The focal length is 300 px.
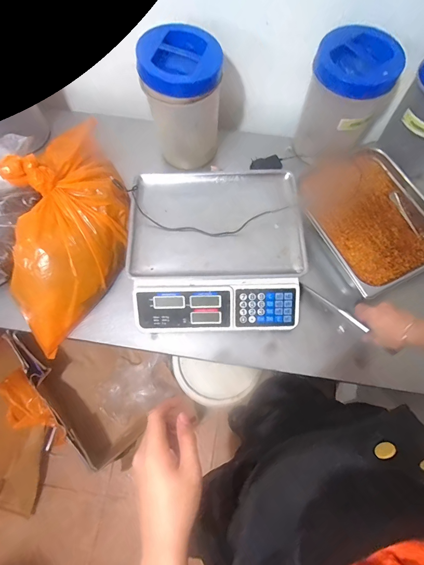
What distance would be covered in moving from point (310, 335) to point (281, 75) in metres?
0.585

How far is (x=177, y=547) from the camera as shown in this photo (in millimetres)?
284

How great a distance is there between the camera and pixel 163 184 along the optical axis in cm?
63.2

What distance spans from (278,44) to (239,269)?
0.499m

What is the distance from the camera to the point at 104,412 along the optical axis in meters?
1.177

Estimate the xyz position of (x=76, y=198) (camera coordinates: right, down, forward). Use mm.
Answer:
(-272, -168, 604)

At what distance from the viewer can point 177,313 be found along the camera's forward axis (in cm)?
59.6

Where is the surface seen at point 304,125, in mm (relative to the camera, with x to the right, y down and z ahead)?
(225, -379, 732)

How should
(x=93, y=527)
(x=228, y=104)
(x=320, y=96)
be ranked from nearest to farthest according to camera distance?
(x=320, y=96) < (x=228, y=104) < (x=93, y=527)

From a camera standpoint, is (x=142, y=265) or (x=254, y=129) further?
(x=254, y=129)

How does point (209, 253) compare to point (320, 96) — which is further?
point (320, 96)

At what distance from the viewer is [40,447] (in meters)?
1.262

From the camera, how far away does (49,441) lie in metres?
1.234

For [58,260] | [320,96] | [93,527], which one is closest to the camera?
[58,260]

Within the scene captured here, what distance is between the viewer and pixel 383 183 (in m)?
0.712

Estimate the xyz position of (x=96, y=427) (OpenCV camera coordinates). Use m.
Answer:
(-0.442, 0.556, 1.162)

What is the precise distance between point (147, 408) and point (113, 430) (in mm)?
173

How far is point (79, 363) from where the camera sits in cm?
119.6

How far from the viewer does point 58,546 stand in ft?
3.770

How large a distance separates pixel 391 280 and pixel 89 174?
68.3cm

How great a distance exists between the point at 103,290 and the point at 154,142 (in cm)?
45.5

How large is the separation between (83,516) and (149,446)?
123.2 cm
